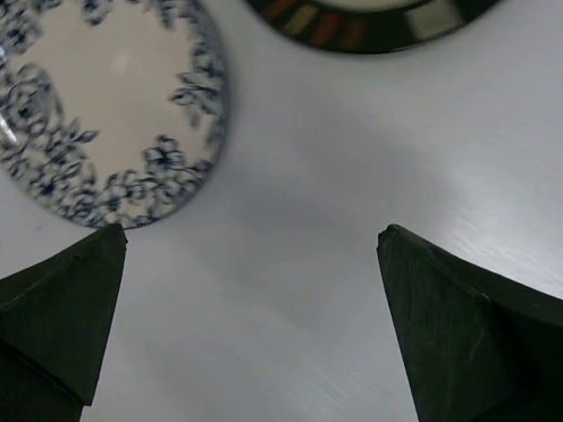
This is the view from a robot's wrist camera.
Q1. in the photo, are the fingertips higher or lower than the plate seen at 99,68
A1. Lower.

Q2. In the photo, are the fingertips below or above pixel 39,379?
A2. Above.

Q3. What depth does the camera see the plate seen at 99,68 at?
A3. Approx. 13.9 inches.

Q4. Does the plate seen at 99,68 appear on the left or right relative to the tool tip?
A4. Left.

